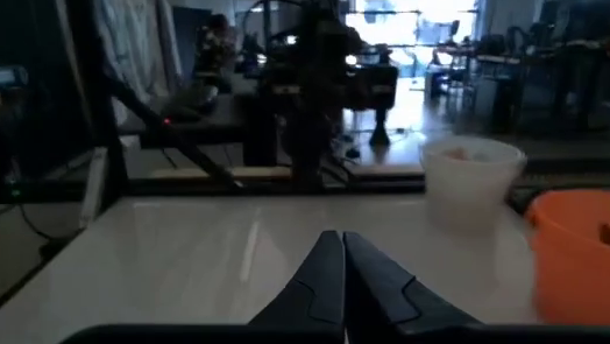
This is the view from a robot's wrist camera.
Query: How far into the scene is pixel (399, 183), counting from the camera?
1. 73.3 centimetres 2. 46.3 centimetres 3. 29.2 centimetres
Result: 1
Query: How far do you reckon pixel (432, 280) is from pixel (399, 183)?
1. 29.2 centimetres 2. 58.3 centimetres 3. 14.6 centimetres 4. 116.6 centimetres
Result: 1
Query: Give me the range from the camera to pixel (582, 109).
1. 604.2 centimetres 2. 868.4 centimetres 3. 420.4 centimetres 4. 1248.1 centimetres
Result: 3
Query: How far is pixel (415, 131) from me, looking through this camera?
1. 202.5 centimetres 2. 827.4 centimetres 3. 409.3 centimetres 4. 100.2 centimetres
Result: 3
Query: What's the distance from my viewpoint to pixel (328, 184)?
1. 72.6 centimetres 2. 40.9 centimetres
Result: 1
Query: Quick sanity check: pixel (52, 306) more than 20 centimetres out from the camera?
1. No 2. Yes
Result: 2
